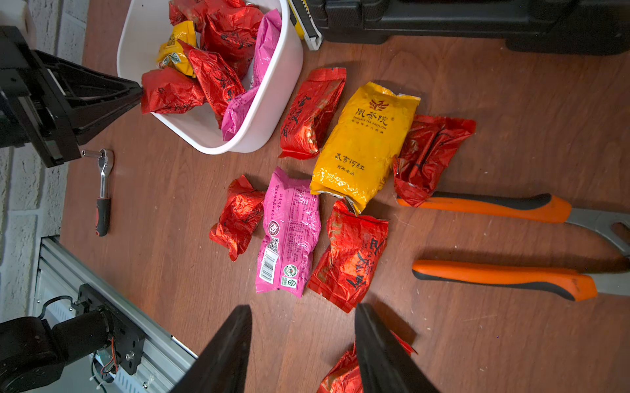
Q: Does the part of the white storage box seen at [147, 29] fall inside the left half of the frame?
A: yes
Q: Where should a robot be, left or right of the white storage box seen at [147, 29], to push it away from the side edge of the picture it's nearest?
A: left
